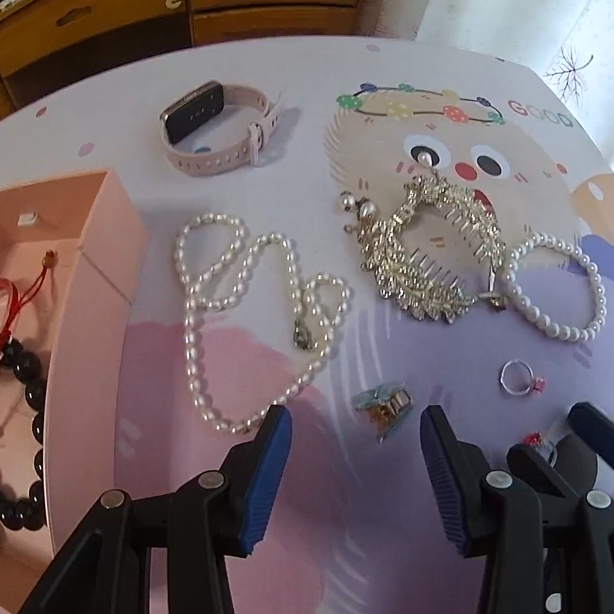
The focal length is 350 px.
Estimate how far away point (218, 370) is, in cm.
13.1
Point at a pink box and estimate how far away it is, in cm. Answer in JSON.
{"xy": [89, 325], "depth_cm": 9.6}
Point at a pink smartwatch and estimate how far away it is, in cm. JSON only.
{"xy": [219, 129], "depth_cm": 17.1}
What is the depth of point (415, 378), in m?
0.145
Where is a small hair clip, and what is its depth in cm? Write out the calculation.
Position in the image: (385, 406)
Opposite edges: (368, 417), (403, 386)
Span in pixels = sqrt((403 - 368)**2 + (417 - 386)**2) = 47 px
Physical span ~ 1.8 cm
Depth = focal length * physical span / span in pixels = 350 * 1.8 / 47 = 13.4 cm
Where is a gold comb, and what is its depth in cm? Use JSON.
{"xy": [422, 257], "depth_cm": 16.4}
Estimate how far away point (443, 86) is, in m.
0.227
